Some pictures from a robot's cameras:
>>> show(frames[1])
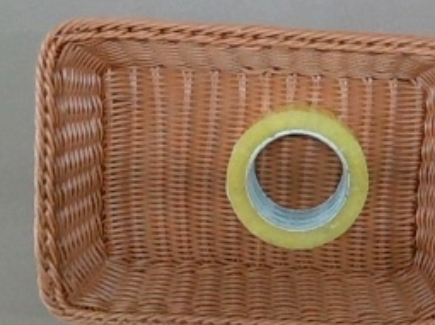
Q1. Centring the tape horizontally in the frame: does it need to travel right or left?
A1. left

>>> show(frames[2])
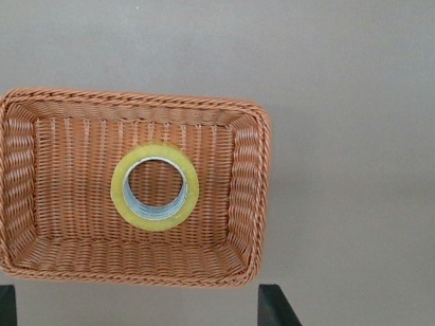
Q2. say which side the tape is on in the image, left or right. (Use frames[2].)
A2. left

